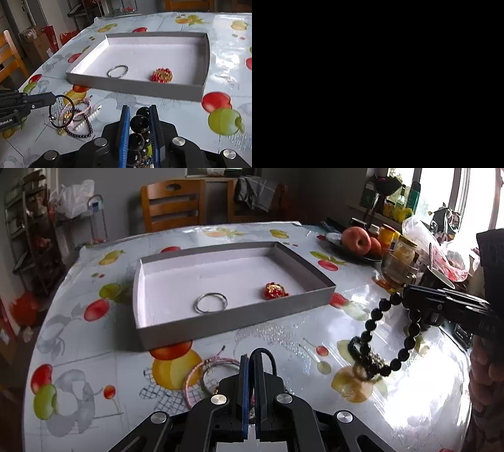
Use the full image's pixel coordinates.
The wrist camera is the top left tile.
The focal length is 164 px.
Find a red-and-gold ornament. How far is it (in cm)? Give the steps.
Position in the image: (162, 75)
Edges: (151, 74), (172, 76)
Span in pixels = √((172 − 151)² + (76 − 74)²) = 21 px
Physical span ≈ 4.1 cm
Depth = focal length × physical span ÷ span in pixels = 164 × 4.1 ÷ 21 = 32.0 cm
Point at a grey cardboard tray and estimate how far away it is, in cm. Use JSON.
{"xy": [140, 87], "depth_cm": 28.0}
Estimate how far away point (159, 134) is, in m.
0.080
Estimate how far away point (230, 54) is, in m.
0.334
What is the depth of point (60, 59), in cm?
50.2
